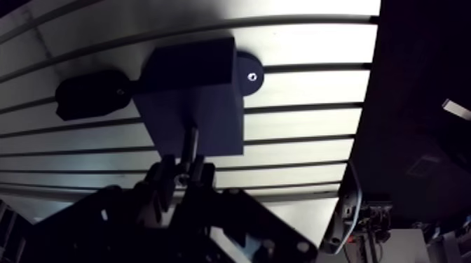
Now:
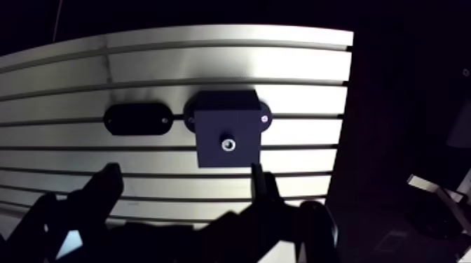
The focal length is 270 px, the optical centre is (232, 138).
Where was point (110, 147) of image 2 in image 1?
[75, 125]
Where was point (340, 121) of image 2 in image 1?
[367, 72]
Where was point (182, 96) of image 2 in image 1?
[137, 57]
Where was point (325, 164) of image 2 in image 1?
[346, 127]
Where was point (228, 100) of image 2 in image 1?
[186, 64]
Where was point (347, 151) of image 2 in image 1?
[378, 70]
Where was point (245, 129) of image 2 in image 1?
[212, 110]
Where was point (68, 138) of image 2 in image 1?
[34, 121]
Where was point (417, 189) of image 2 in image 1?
[452, 114]
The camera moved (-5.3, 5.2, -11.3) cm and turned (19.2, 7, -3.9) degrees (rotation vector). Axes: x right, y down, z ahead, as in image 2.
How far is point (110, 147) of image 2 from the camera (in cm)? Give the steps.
Match in image 1: (75, 125)
Lens distortion: too large to triangulate
Depth ~ 39.4 cm
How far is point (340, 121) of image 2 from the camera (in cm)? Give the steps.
Match in image 1: (367, 72)
Lens distortion: too large to triangulate
Depth ~ 37.3 cm
